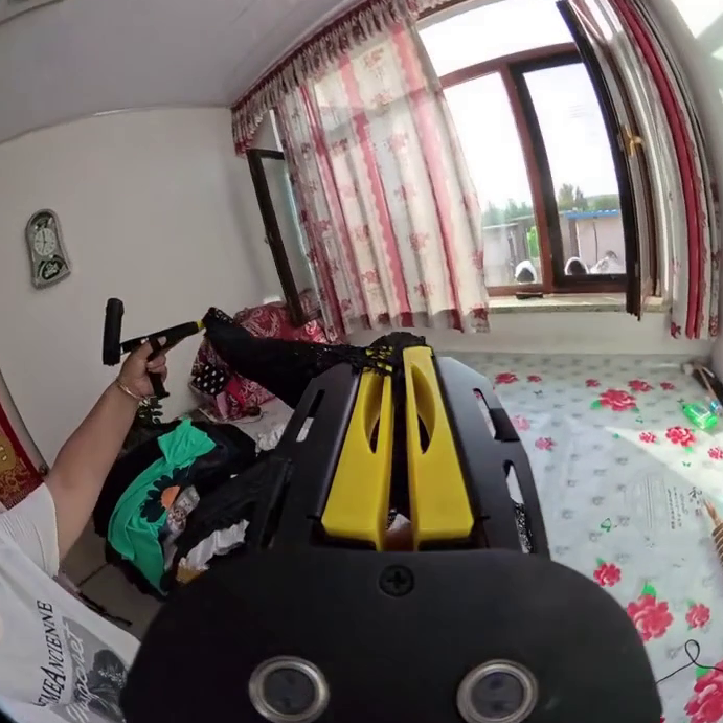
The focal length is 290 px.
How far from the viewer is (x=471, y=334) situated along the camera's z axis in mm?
2049

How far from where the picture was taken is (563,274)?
1662mm

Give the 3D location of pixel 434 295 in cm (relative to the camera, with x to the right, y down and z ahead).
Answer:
(51.4, -46.8, 200.5)

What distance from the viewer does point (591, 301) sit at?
1.451 meters

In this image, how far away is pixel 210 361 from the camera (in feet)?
7.682

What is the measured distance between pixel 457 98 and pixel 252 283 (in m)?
2.373

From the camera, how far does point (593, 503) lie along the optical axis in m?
0.760

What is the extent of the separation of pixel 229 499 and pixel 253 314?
1636 mm

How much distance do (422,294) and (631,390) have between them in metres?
1.521

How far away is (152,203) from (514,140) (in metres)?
2.842

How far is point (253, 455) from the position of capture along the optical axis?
1454 mm

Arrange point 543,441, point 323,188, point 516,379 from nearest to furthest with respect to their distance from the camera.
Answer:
point 543,441, point 516,379, point 323,188

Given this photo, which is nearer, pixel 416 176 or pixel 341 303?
pixel 416 176

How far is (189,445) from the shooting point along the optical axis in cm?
120.8

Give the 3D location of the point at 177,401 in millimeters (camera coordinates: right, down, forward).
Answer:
(-1640, 350, 2335)

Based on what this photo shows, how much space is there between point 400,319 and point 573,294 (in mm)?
1314

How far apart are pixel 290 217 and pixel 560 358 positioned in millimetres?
2457

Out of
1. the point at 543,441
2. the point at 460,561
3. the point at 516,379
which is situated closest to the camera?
the point at 460,561

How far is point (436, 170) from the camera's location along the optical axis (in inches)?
62.17

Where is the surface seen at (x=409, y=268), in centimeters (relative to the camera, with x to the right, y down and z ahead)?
(34.3, -67.8, 205.5)

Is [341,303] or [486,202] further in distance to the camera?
[341,303]

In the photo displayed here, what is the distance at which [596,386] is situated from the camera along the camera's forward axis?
1335 mm
